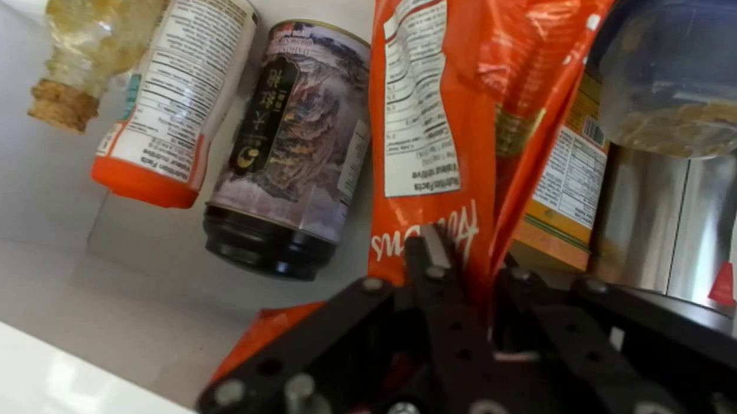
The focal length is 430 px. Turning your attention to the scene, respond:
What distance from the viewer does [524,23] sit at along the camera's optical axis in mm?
142

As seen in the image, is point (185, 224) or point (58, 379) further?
point (185, 224)

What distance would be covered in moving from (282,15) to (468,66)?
0.586ft

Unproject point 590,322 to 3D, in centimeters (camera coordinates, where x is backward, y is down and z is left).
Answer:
(-9.9, 2.6, -5.1)

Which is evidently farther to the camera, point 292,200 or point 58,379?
point 292,200

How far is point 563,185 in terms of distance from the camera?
0.755 feet

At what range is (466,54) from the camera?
0.148m

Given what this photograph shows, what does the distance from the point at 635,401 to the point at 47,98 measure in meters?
0.263

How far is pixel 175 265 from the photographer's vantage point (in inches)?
14.20

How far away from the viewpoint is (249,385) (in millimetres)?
86

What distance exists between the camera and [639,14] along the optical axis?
185 mm

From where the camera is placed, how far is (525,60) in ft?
0.466

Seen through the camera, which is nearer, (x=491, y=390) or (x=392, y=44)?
(x=491, y=390)

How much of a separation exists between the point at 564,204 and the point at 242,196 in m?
0.181

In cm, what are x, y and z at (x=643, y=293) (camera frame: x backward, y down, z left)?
(-22.8, 4.5, -14.4)

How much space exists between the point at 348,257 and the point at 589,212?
0.183 metres

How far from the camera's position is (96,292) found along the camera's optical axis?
24.7cm

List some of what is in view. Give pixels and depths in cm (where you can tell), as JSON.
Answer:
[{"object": "black-capped can", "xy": [287, 154], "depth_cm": 26.4}, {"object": "clear tub", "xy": [677, 88]}, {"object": "red-capped bottle", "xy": [166, 95], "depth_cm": 24.4}, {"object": "yellow box", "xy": [561, 190], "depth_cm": 22.9}]
